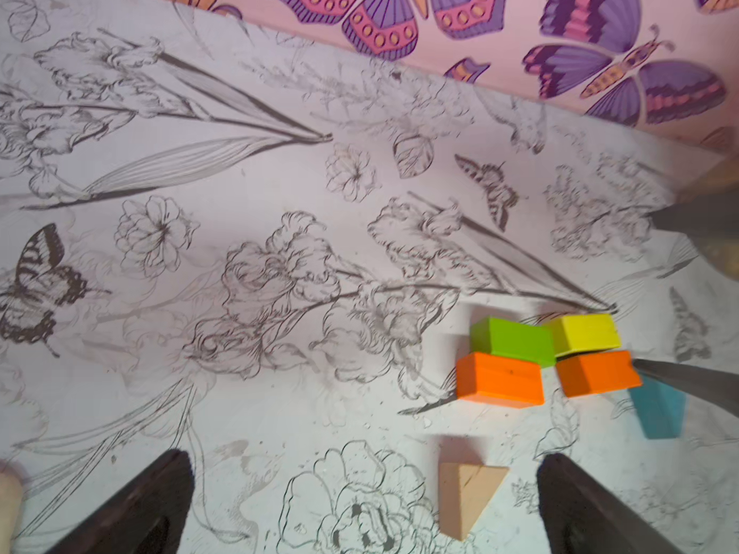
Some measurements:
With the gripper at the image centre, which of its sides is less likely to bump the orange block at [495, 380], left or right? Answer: left
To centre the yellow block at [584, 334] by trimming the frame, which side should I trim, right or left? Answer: left
